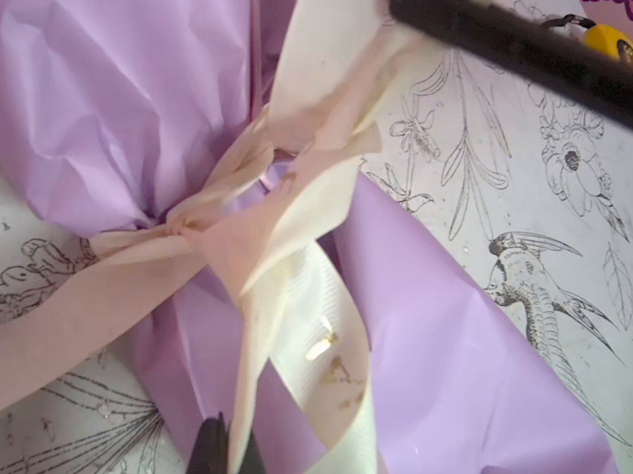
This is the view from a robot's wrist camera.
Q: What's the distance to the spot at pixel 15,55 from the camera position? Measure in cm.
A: 7.6 cm
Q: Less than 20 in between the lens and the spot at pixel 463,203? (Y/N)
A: Y
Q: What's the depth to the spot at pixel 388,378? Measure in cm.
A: 14.1 cm
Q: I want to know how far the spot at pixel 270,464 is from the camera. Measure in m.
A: 0.115 m
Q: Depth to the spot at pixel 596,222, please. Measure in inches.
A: 14.9 in
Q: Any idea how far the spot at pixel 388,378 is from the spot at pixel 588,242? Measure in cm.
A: 28.2 cm
